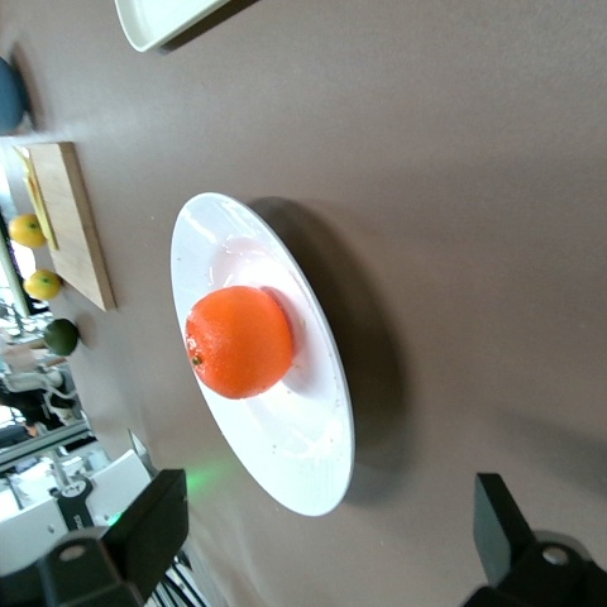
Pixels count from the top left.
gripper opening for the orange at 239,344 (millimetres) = 66
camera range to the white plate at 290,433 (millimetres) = 362
